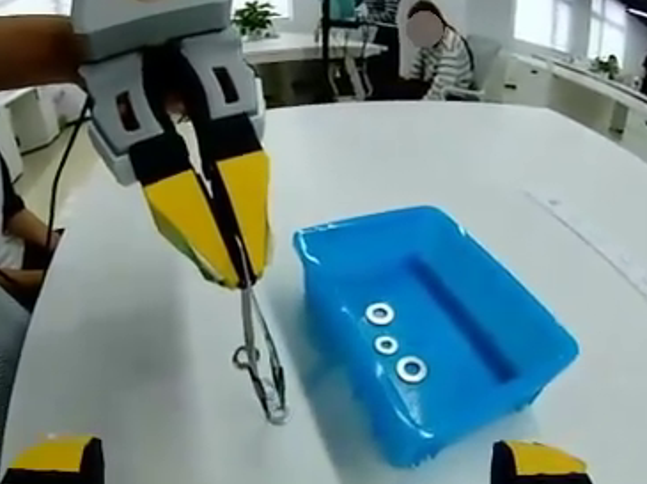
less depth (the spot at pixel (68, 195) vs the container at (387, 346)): The container at (387, 346)
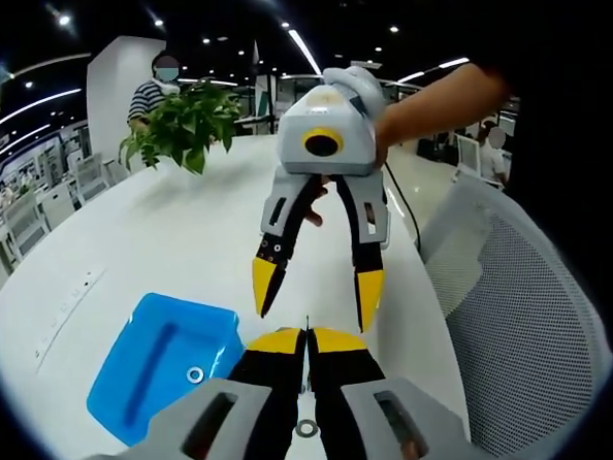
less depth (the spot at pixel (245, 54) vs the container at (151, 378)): The container at (151, 378)
